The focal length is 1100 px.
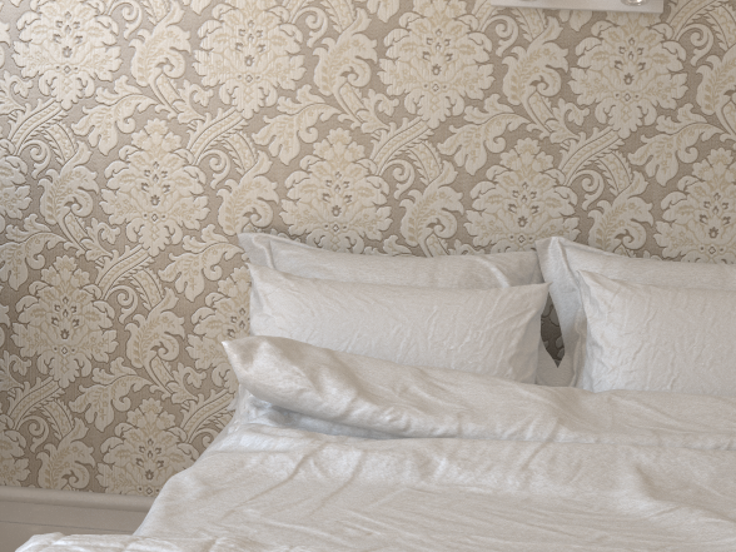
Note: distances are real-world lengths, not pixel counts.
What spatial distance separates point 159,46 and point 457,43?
1.94 ft

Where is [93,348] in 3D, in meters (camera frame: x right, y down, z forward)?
(-0.57, 0.15, 2.32)

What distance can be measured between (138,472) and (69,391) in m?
0.22

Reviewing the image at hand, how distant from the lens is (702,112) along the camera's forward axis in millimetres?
2101

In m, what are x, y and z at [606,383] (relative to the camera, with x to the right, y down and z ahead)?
(0.40, 0.18, 1.85)

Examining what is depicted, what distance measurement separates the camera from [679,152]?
212 centimetres

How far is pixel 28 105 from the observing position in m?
2.25

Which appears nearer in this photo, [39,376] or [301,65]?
[301,65]

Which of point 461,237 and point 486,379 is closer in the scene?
point 486,379

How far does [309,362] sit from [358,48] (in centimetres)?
73

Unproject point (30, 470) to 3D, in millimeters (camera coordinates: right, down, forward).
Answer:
(-712, 409, 2372)

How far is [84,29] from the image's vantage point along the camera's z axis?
2214mm

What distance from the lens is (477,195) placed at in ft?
7.13

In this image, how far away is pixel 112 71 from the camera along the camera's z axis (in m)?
2.22

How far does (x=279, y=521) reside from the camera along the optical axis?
139 cm

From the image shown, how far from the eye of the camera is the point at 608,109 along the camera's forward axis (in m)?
2.12

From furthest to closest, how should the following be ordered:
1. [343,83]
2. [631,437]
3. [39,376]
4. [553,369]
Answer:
1. [39,376]
2. [343,83]
3. [553,369]
4. [631,437]

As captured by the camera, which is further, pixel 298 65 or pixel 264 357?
pixel 298 65

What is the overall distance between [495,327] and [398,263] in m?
0.26

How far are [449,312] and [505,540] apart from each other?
61cm

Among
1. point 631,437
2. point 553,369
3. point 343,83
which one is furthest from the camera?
point 343,83

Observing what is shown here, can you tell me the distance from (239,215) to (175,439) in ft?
1.61

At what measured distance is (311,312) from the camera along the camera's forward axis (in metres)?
1.92
